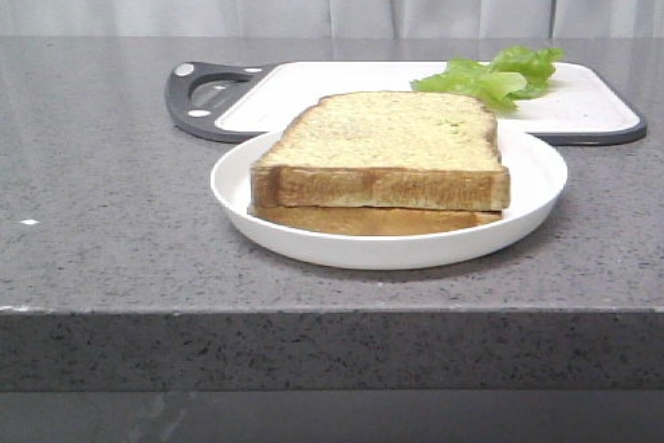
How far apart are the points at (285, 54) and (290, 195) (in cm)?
60.9
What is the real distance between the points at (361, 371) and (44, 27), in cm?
80.3
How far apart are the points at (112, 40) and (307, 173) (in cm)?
70.2
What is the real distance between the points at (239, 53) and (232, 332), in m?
0.668
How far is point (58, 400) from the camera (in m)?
0.297
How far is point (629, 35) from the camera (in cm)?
85.6
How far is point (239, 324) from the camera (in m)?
0.261
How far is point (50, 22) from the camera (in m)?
0.843
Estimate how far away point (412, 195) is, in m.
0.289
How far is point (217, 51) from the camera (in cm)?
86.1
